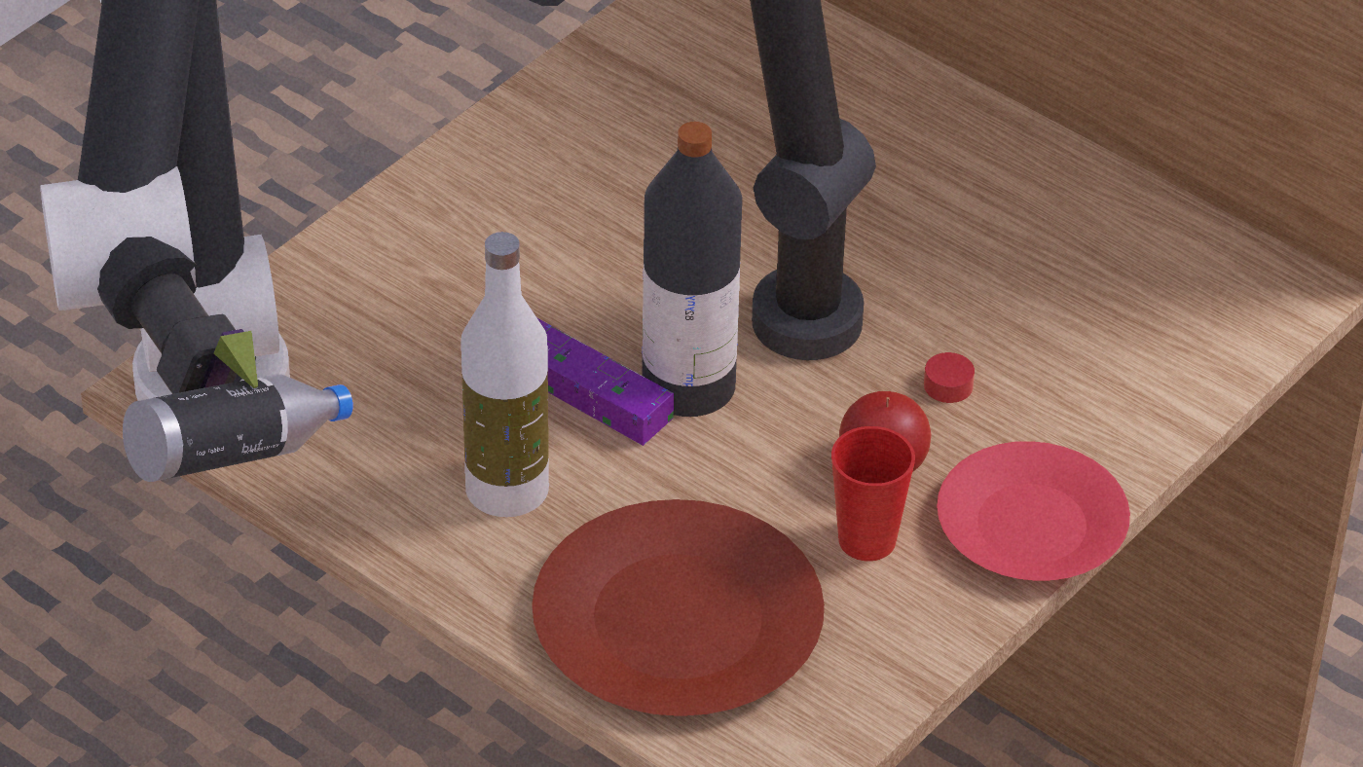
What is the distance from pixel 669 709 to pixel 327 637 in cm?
132.7

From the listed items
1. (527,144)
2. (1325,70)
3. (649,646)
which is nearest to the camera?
(649,646)

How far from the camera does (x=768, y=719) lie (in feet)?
11.25

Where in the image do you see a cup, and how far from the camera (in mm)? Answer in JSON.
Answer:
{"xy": [870, 490], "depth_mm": 3486}

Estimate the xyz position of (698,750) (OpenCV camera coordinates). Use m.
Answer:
(0.015, 0.315, 3.404)

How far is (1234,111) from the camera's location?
3823mm

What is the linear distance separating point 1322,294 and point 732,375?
1.938 feet

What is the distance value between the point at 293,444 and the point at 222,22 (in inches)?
87.72

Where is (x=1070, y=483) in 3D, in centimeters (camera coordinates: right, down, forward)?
(35.5, 9.1, 362.7)

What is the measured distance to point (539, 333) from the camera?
3.48m

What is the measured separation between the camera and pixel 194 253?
3.57m

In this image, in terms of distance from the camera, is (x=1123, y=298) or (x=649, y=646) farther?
(x=1123, y=298)

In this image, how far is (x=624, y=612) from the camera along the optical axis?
11.518ft

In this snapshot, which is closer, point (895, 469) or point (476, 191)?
point (895, 469)

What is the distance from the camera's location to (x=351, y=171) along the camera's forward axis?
5.27 meters

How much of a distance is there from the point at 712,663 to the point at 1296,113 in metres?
0.81

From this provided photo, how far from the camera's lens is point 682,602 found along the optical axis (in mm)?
3521

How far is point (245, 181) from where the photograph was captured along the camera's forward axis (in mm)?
5250
